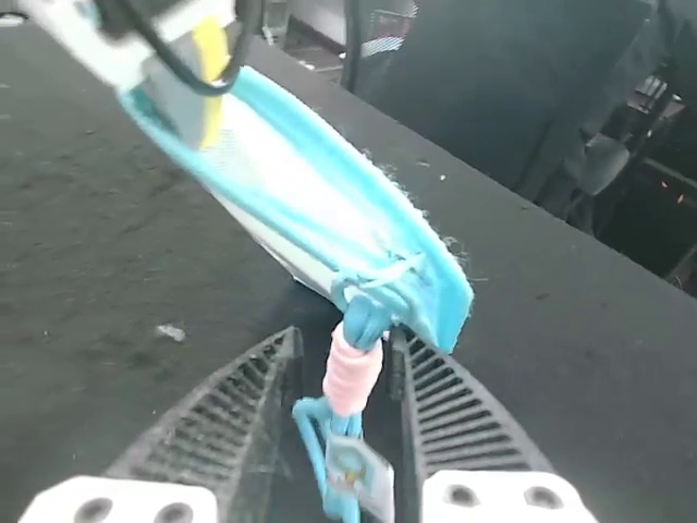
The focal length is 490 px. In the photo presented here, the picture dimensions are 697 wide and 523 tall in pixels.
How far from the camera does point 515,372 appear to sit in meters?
0.302

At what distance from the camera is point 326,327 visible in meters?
0.298

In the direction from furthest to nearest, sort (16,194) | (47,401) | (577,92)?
(577,92) → (16,194) → (47,401)

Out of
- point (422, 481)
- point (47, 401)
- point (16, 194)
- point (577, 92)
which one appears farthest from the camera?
point (577, 92)

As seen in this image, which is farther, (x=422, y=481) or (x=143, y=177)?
(x=143, y=177)

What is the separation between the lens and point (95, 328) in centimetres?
26.8

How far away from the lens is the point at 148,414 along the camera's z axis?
241 mm

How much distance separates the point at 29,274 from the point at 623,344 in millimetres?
377

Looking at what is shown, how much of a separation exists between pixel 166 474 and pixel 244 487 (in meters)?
0.013

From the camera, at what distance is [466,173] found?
453 mm

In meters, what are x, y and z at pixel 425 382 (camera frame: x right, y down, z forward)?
(0.015, 0.027, 0.108)

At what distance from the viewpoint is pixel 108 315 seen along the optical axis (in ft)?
0.904

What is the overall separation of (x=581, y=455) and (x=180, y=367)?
222mm

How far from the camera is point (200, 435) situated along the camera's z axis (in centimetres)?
9.2

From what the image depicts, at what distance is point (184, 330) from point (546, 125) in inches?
21.23

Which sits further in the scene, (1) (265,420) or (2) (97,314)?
(2) (97,314)

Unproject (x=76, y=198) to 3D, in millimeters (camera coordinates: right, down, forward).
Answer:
(-190, -43, 334)

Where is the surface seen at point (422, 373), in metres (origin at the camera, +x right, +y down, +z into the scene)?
(0.015, 0.025, 0.112)

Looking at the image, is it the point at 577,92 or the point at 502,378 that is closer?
the point at 502,378

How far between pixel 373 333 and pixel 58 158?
335mm

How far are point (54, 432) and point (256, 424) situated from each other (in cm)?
18.2

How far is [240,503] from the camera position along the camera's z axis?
84 mm

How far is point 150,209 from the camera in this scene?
340mm
